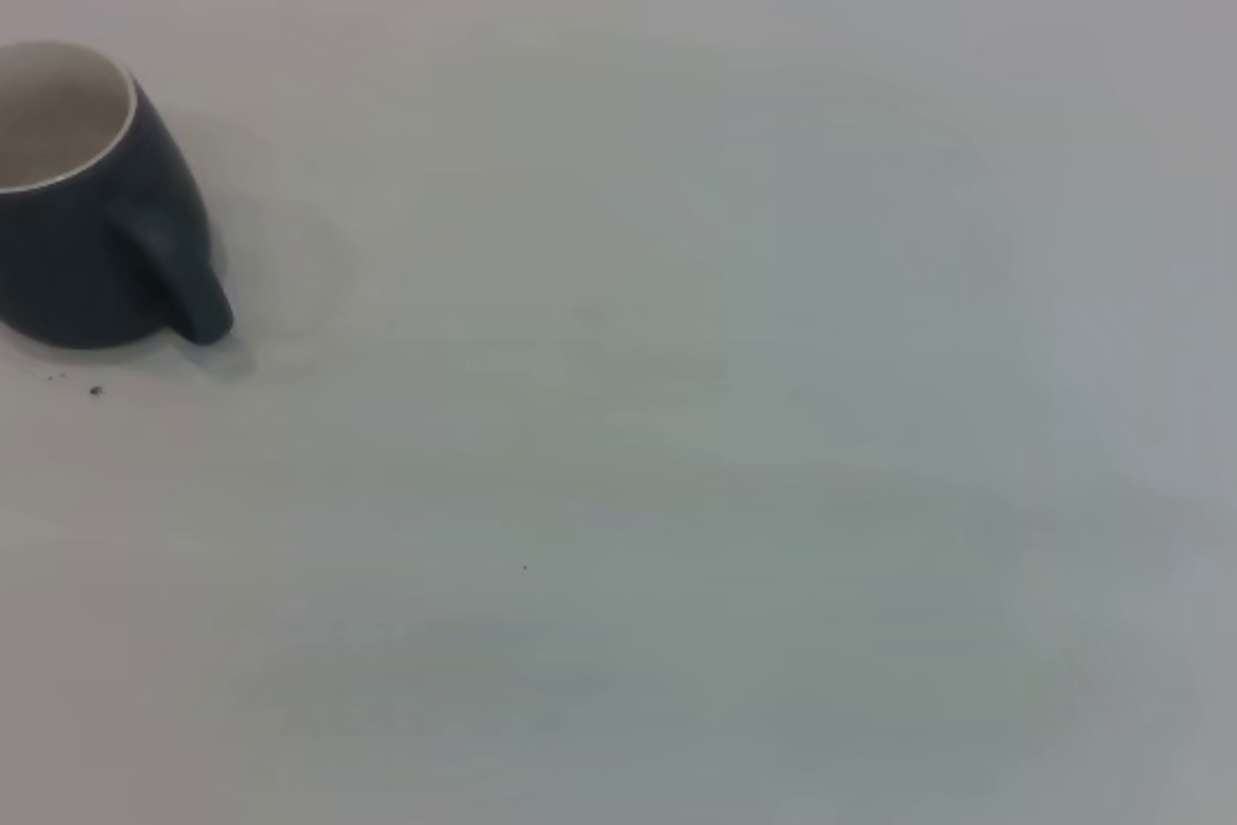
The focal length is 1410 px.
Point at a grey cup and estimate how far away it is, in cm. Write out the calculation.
Position in the image: (85, 199)
Endpoints: (105, 57), (105, 348)
Span in the image = 348 - 57 = 291 px
Real span ~ 11.1 cm
Distance = focal length * real span / span in the image = 1410 * 11.1 / 291 = 53.8 cm
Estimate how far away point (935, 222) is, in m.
0.608
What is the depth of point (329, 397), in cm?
55.8
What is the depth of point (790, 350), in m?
0.574
